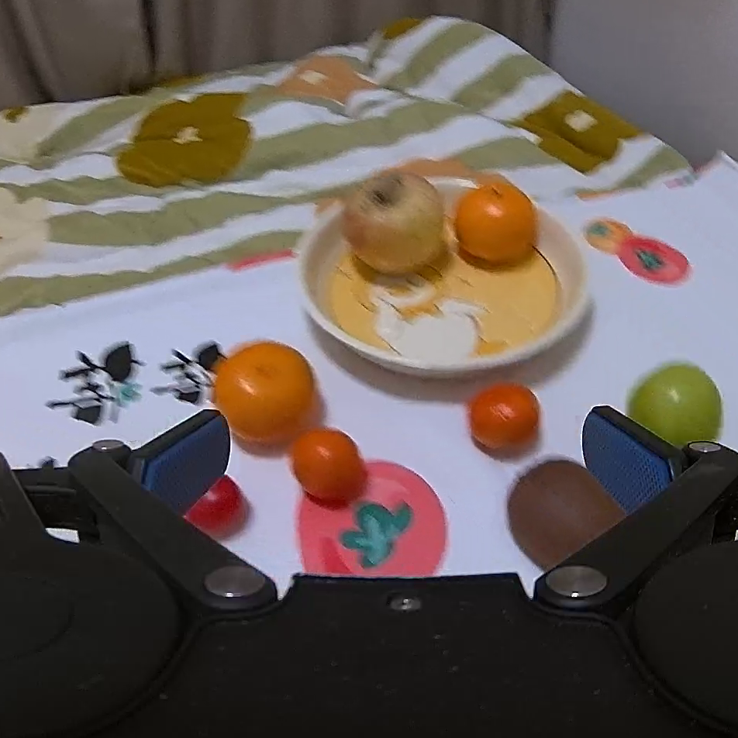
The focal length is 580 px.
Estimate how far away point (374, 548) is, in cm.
26.6
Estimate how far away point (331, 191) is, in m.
0.846
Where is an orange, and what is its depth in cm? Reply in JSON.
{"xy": [265, 384], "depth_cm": 29.6}
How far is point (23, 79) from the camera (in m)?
1.097
